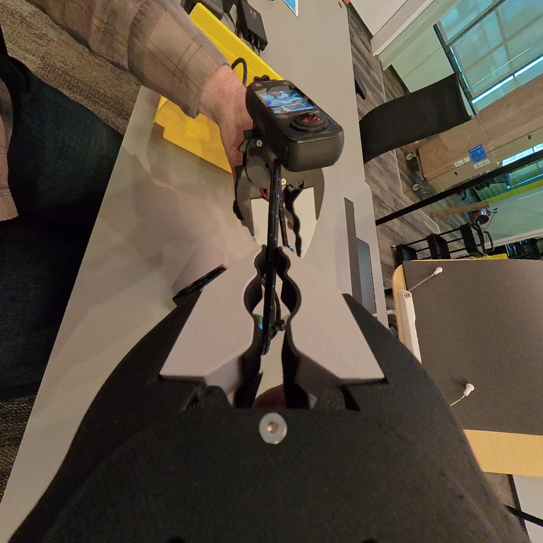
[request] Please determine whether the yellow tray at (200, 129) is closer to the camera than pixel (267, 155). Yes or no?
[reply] no
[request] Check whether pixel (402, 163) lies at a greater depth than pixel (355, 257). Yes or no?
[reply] yes
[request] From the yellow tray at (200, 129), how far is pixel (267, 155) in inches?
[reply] approx. 8.4 in
